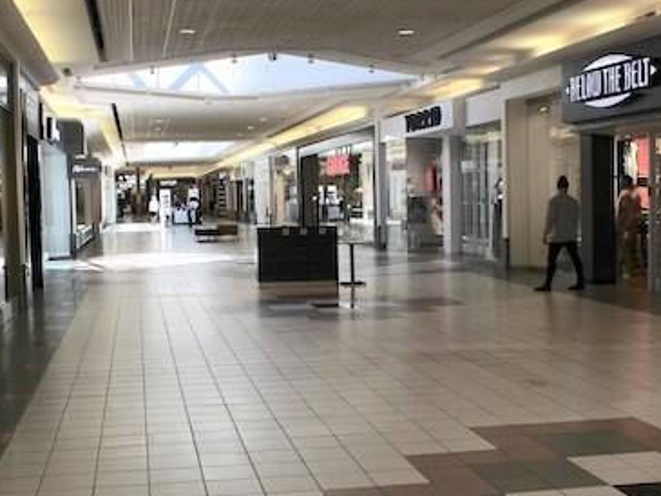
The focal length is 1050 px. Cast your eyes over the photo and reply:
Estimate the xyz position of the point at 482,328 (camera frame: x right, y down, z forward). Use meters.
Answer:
(1.49, 0.79, 10.37)

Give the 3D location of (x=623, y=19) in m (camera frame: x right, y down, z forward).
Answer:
(3.50, -2.74, 12.78)

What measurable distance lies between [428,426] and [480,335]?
12.9 ft

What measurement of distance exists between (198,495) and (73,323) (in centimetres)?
699

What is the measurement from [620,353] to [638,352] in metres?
0.19

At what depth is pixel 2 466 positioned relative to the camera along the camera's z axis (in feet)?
17.1

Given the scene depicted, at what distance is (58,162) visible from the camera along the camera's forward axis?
82.4 feet

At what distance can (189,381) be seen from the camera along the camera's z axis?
25.0ft

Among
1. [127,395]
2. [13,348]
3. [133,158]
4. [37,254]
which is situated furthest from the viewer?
[133,158]

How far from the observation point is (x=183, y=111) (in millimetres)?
26048

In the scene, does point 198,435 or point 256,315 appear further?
point 256,315

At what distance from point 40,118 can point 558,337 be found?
9.71m

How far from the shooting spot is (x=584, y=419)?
6190 mm

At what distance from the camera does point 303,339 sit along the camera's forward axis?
9751 millimetres

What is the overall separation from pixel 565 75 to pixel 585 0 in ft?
11.0

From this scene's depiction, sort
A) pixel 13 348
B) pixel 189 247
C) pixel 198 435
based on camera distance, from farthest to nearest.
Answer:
pixel 189 247
pixel 13 348
pixel 198 435

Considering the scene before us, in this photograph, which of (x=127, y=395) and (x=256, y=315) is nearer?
(x=127, y=395)

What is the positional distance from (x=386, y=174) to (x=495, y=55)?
10.1 metres

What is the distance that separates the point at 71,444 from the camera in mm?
5678

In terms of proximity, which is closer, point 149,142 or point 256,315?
point 256,315

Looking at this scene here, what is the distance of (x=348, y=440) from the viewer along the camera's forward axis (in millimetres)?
5682

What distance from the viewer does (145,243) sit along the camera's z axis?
3226 cm

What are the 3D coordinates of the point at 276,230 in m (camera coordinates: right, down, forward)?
(-0.78, -0.24, 15.02)
